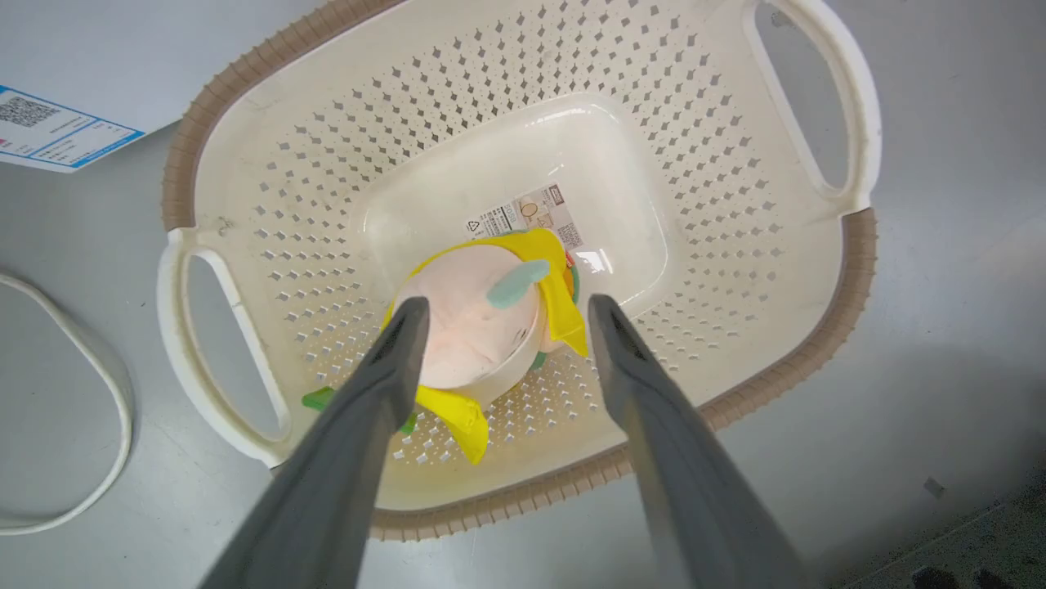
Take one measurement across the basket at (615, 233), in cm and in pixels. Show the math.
True span ≈ 32.0 cm
Endpoints: (168, 233), (873, 233)
Span in the image = 873 - 168 = 705 px
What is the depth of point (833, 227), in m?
0.181
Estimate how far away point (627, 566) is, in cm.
33.3
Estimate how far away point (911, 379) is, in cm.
32.7
